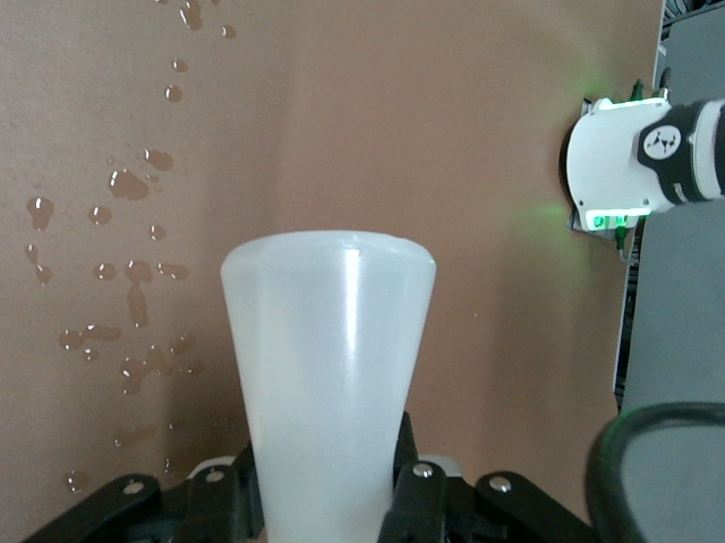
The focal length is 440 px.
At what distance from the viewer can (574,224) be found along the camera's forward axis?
2.036ft

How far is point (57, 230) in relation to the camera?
0.901 feet

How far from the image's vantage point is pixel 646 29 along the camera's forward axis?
703mm

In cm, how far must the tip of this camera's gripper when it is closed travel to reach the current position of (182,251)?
21.2

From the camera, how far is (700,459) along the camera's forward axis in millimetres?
1103

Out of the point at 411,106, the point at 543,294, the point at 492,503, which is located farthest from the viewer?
the point at 543,294

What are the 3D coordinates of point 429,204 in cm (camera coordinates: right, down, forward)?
(6.8, -7.2, 45.9)

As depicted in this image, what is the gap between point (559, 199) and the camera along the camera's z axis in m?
0.596

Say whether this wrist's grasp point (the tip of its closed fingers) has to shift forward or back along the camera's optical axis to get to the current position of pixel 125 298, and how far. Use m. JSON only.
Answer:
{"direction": "forward", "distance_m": 0.136}

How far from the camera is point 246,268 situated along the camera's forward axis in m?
0.115

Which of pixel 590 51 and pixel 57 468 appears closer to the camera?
pixel 57 468

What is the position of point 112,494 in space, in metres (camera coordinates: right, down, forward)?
(-0.061, 0.054, 0.105)

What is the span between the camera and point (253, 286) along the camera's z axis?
0.114 metres

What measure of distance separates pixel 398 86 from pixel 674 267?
111.8 cm

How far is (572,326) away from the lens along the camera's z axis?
644 millimetres

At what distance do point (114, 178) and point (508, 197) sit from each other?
0.419m

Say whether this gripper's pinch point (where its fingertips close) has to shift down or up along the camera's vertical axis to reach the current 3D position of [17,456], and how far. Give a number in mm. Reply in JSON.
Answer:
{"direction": "down", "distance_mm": 55}

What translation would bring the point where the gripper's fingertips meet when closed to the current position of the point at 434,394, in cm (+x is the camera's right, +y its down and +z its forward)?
(8.7, 7.4, 32.1)

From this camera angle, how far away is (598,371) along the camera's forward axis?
0.700 meters

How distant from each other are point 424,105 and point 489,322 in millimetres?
263

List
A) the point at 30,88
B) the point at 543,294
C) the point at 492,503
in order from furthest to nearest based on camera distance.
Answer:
the point at 543,294 > the point at 30,88 > the point at 492,503

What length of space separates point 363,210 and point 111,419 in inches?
10.22

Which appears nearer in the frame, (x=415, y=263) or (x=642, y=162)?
(x=415, y=263)

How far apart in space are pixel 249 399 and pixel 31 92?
264 mm

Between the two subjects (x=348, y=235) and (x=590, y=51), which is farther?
(x=590, y=51)

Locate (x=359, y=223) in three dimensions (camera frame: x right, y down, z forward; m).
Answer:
(-0.005, -0.046, 0.408)

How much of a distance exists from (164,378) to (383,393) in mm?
258
